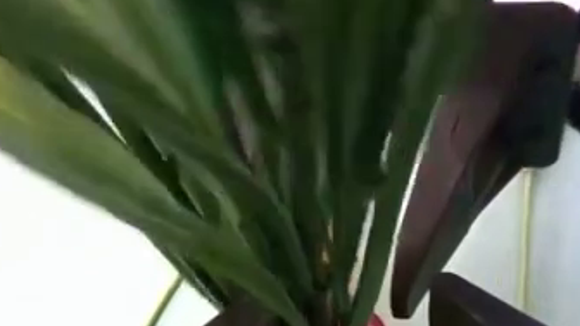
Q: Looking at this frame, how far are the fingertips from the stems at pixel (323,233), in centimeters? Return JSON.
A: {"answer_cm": 2.7}
